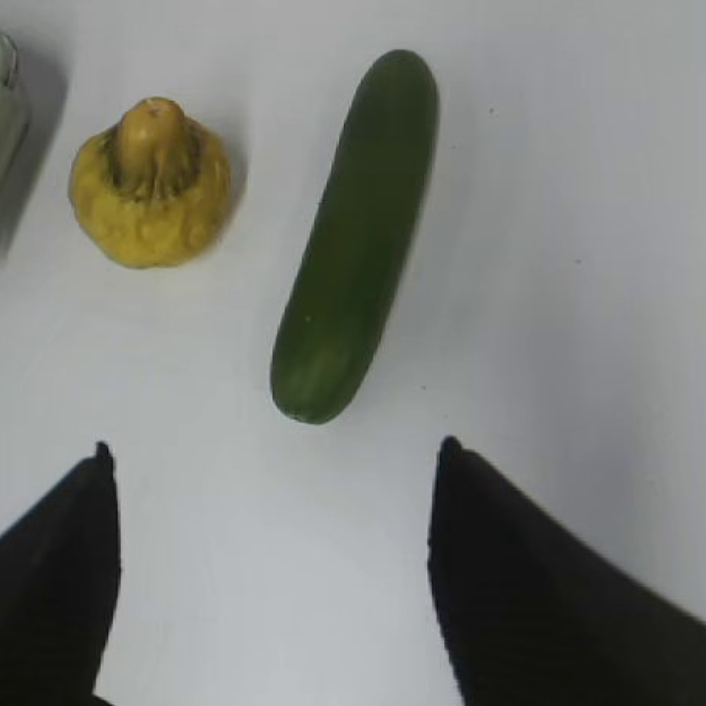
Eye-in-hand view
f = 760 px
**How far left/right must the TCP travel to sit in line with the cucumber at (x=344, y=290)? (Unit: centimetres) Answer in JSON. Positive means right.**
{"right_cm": 3.4}

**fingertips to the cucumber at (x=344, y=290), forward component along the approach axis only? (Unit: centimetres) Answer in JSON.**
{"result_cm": 19.9}

